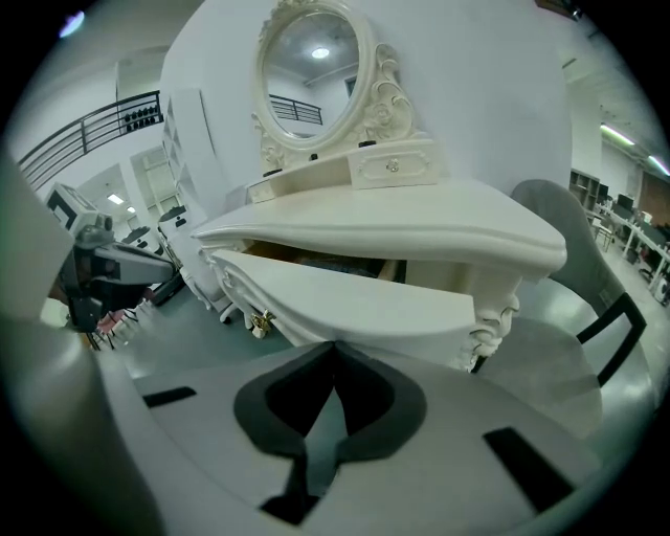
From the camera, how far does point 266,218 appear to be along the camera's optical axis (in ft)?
0.813

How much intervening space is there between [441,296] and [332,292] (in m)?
0.086

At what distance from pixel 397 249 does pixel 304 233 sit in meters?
0.094

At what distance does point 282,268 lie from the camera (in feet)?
0.512

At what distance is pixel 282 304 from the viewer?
129mm

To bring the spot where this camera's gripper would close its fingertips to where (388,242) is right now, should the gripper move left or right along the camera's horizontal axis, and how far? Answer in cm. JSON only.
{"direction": "right", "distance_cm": 4.9}

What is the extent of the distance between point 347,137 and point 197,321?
1.813 metres

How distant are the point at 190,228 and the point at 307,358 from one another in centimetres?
143.0

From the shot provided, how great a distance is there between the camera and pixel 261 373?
6.3cm

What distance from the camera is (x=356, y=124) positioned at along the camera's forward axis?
38.9cm

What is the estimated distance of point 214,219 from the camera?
1.056 meters

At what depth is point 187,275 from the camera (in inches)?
41.49

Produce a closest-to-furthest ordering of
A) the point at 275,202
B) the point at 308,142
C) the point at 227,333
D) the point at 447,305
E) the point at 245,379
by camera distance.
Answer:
the point at 245,379 → the point at 447,305 → the point at 275,202 → the point at 308,142 → the point at 227,333

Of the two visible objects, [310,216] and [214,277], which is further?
[214,277]

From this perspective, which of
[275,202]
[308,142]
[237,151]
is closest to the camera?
[275,202]

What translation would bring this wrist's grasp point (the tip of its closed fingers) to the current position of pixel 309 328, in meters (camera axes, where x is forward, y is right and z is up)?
(0.014, -0.014, 0.003)

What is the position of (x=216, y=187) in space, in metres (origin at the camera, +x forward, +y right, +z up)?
(1.006, -0.945, 0.621)

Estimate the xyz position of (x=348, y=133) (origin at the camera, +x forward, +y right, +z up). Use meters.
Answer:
(0.419, 0.041, 0.426)

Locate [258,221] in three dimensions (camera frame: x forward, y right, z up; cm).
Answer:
(24.3, -12.8, 7.4)

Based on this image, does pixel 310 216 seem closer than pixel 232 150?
Yes

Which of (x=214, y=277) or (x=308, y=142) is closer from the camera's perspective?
(x=308, y=142)

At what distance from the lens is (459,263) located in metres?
0.128

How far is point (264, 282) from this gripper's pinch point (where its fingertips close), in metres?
0.083

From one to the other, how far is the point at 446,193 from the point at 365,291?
0.191 meters

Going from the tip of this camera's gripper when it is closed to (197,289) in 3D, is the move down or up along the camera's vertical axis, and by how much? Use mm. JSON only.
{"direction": "down", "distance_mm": 158}

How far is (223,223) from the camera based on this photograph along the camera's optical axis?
0.385 metres

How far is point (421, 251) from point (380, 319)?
60 mm
